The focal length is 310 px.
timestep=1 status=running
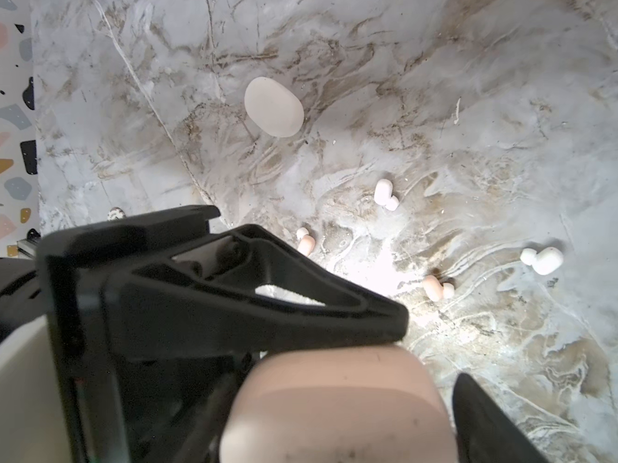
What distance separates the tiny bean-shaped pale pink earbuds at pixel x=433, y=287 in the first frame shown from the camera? approx. 25.7 cm
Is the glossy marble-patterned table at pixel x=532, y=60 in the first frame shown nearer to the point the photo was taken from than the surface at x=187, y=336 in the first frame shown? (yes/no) no
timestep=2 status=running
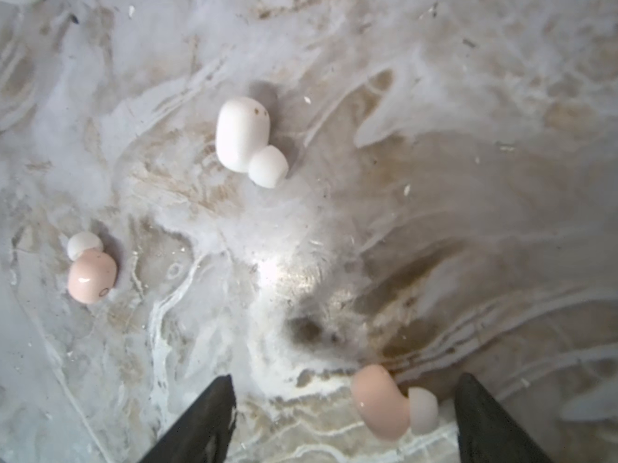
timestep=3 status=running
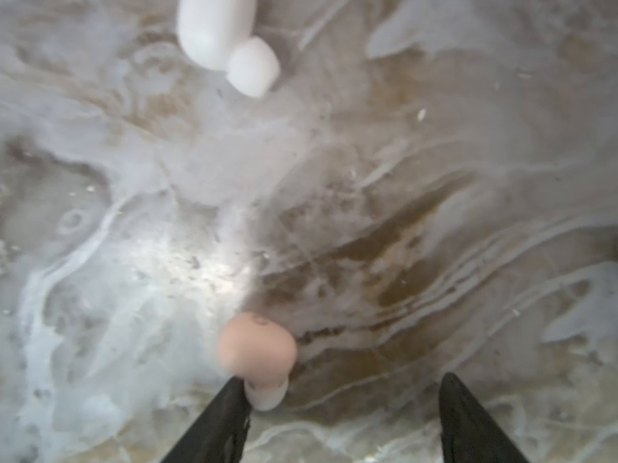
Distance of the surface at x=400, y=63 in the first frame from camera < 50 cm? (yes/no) yes
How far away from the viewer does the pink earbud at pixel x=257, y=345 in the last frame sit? approx. 9.4 cm
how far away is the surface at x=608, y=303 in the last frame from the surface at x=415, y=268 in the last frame approx. 6.0 cm
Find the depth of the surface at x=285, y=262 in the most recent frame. approx. 9.1 cm
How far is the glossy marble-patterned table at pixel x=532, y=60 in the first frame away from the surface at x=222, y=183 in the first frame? approx. 31.5 cm
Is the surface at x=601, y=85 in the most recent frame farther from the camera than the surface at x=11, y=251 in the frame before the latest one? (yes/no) no
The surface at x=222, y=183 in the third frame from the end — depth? approx. 36.9 cm
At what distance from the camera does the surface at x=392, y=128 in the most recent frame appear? approx. 7.9 cm
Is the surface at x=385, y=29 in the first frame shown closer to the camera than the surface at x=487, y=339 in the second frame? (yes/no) no
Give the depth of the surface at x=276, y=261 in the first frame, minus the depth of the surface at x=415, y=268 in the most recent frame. 4.6 cm
